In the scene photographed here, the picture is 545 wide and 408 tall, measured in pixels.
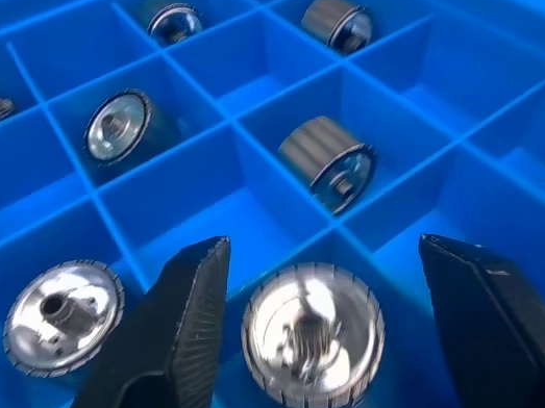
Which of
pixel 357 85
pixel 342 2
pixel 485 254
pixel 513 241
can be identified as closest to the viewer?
pixel 485 254

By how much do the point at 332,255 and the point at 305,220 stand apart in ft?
0.05

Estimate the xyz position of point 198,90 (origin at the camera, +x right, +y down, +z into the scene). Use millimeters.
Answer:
(-28, -44, 158)

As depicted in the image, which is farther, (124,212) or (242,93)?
(242,93)

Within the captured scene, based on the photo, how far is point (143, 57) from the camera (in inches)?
7.52

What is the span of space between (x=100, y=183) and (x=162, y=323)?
0.11m

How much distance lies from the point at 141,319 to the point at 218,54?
146 millimetres

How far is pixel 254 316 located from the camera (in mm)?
107

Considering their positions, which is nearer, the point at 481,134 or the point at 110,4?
the point at 481,134

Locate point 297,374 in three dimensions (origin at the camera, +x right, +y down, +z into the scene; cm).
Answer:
(0.6, 4.2, 9.9)

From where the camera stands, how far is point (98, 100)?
0.17 meters

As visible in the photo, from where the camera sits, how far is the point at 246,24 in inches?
7.28

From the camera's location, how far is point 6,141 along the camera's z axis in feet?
0.52

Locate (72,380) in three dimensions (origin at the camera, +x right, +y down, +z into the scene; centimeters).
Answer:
(-5.7, 5.0, 11.4)

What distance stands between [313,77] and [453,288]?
3.92 inches

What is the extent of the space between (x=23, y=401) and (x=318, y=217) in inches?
4.09

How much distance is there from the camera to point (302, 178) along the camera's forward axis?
137 millimetres

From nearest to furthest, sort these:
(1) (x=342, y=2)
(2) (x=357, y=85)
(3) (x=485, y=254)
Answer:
(3) (x=485, y=254) → (2) (x=357, y=85) → (1) (x=342, y=2)

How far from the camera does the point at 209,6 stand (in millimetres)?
214

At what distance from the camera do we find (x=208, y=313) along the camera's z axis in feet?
0.28

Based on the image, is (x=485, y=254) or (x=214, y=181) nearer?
(x=485, y=254)

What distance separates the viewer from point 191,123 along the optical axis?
0.18m

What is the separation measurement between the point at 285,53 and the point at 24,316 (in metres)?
0.14
